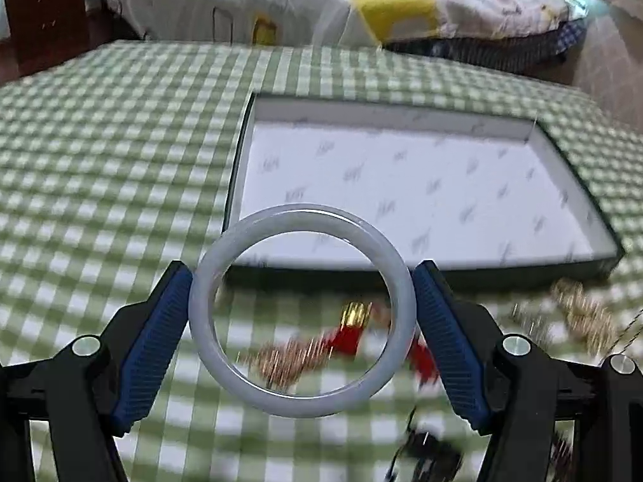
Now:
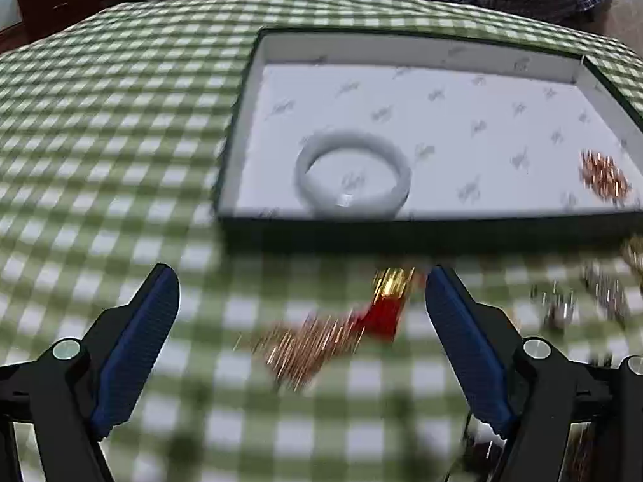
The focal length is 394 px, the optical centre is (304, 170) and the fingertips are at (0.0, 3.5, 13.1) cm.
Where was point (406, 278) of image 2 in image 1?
[365, 311]
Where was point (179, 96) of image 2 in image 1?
[180, 150]
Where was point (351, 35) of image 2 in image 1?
[329, 103]
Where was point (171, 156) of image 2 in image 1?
[177, 205]
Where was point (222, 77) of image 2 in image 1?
[217, 133]
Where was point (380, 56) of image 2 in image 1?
[354, 120]
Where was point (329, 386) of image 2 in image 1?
[306, 391]
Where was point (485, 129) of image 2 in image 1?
[440, 187]
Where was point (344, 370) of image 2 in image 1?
[317, 379]
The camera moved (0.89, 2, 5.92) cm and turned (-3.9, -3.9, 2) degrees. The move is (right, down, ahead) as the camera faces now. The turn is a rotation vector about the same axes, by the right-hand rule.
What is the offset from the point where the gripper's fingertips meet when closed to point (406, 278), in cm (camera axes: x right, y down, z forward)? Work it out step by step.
In image 1: (365, 311)
Lens distortion: small
Without the rotation = (365, 311) rotated by (3.9, 3.9, -2) degrees = (396, 280)
Shift in x = 396 - 406 = -10 px
Pixels from centre = 396 - 304 = 92 px
Depth = (focal length * move right - pixels from centre * move ahead) / shift = (394 * 0.89 - 92 * 5.92) / (-10) = (350.66 - 544.64) / (-10) = -193.98 / (-10) = 19.4 cm
Right of the camera ≈ 5.3 cm
Down from the camera ≈ 5.6 cm
Offset = (right, down, depth) - fingertips = (5.3, 5.6, 19.4) - (0.0, 3.5, 13.1) = (5.3, 2.1, 6.3) cm
Would the fingertips close on that exact spot? no
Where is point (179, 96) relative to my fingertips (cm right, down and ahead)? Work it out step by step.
In image 1: (180, 150)
Lens distortion: too large to triangulate
Depth ≈ 31.0 cm
Right of the camera ≈ -10.3 cm
Down from the camera ≈ -6.0 cm
Offset = (right, down, depth) - fingertips = (-10.3, -6.0, 31.0) - (0.0, 3.5, 13.1) = (-10.3, -9.5, 17.9) cm
Would the fingertips close on that exact spot? no
